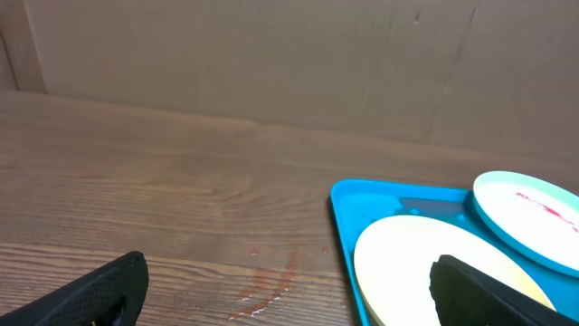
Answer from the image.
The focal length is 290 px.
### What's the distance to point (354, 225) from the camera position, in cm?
36.7 cm.

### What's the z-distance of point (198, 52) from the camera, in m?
0.562 m.

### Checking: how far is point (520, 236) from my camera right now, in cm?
37.7 cm.

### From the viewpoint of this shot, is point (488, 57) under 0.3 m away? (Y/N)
N.

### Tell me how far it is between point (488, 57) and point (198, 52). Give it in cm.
55.9 cm.

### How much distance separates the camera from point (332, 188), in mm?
403 mm.

